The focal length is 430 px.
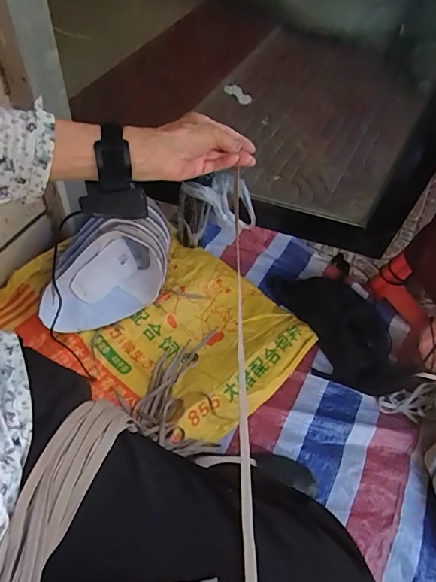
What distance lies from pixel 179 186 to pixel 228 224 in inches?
5.21

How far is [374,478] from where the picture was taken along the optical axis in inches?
31.40

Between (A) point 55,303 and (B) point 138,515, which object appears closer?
(B) point 138,515

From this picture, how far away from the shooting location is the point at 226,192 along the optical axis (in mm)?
947

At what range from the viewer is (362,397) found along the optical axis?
90.3 centimetres

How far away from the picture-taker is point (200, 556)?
306 millimetres

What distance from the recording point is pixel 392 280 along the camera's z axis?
3.246 ft

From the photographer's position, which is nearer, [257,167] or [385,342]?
[385,342]

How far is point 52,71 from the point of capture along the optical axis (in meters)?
0.710

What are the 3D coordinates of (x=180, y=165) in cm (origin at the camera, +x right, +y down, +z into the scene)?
(-4.3, -14.1, 48.4)

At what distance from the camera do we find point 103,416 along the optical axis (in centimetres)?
37.4

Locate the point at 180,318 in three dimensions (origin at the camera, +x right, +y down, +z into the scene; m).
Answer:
(-0.081, 0.059, 0.922)

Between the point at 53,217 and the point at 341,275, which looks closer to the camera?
the point at 53,217

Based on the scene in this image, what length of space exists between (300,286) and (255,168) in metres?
0.481

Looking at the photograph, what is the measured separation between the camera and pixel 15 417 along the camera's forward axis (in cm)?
35.0

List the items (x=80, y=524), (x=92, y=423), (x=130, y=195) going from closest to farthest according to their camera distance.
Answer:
(x=80, y=524) → (x=92, y=423) → (x=130, y=195)

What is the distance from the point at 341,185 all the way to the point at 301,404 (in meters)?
0.754

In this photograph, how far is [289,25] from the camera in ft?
5.608

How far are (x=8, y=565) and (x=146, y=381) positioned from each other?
543mm

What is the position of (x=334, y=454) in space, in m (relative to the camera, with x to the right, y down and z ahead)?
(0.220, 0.309, 0.815)

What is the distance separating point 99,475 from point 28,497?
51mm

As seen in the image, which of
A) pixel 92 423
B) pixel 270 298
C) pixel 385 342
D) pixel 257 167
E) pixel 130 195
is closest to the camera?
pixel 92 423

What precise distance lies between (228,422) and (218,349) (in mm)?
154
